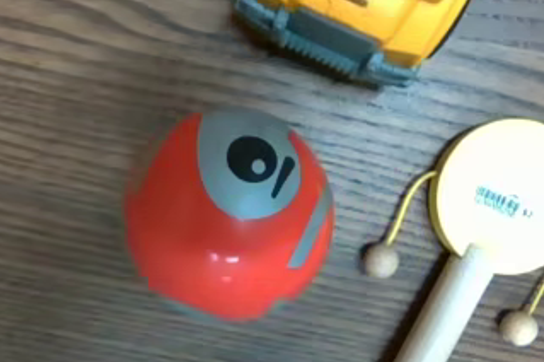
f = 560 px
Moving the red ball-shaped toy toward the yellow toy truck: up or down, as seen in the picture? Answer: up
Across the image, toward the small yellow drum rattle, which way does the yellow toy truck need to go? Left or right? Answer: right
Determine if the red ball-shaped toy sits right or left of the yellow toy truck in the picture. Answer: left
